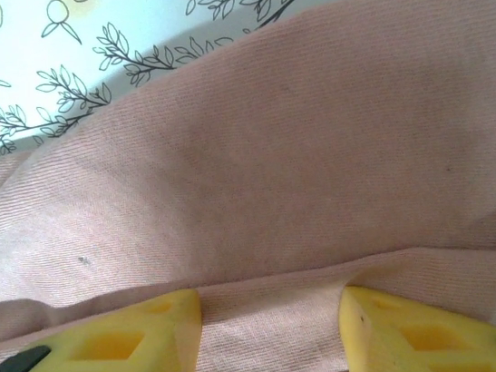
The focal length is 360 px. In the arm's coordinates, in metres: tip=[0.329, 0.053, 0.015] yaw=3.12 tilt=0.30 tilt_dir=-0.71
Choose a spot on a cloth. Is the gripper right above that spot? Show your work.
Cloth: pixel (365, 141)
Going straight down, the gripper lands at: (275, 296)
Offset right in the image ≈ 0.022 m
Offset up in the image ≈ 0.043 m
Image right, in the arm's axes = (cos(yaw), sin(yaw)) = (cos(3.12), sin(3.12)) = (-1.000, 0.022)
Image up, in the arm's axes = (-sin(yaw), cos(yaw)) = (-0.022, -1.000)
Move = offset right × image right + offset up × image up = 0.022 × (-1.000, 0.022) + 0.043 × (-0.022, -1.000) = (-0.023, -0.043) m
New position = tip + move = (0.329, 0.053) + (-0.023, -0.043) = (0.306, 0.010) m
Distance to move = √((-0.023)² + (-0.043)²) = 0.049 m
Lined up (within 0.02 m)? 0.049 ≥ 0.02, so no
